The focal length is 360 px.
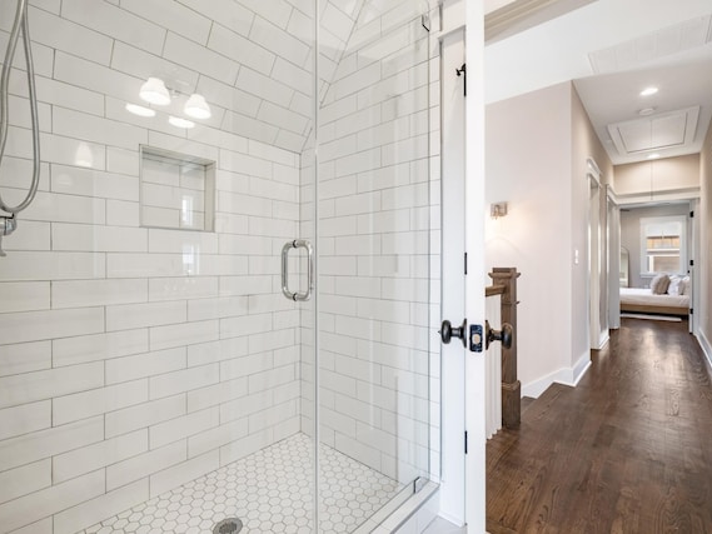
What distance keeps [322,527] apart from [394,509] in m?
0.32

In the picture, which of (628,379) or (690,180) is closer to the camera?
(628,379)

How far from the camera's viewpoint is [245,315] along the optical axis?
83.4 inches

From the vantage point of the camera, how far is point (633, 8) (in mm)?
2256

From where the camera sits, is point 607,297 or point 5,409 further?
point 607,297

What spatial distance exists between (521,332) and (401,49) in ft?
9.01

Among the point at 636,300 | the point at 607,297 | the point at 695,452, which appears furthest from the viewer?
the point at 636,300

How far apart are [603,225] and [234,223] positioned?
5247 millimetres

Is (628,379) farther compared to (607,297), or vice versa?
(607,297)

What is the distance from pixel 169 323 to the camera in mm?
1827

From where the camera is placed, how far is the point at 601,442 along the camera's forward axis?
2.26 metres

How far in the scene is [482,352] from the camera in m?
1.22

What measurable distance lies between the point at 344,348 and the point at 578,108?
3518 millimetres

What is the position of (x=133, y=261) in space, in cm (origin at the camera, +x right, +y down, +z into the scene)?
(-104, -2, 169)

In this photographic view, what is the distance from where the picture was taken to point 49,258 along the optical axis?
145 cm

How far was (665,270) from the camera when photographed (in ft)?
29.2

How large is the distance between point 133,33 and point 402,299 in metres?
1.67

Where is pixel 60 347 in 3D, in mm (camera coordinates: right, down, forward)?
(-1217, 331, 1490)

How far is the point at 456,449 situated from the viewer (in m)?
1.56

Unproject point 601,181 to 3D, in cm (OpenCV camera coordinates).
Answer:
(333, -115, 485)

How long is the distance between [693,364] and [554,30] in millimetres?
3835

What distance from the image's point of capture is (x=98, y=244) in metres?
1.58

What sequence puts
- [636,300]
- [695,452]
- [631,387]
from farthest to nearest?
[636,300] > [631,387] > [695,452]
